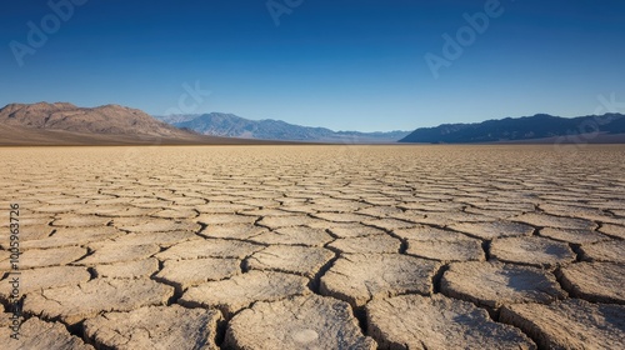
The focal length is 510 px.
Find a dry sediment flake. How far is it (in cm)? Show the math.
Position in the image: (95, 299)
Edge pixels: (24, 306), (173, 290)
Apparent size = sqrt((173 - 24)^2 + (306 - 290)^2) = 150 px
Actual size ≈ 27.0 cm
Depth = focal length * actual size / apparent size = 510 * 27.0 / 150 = 91.8 cm
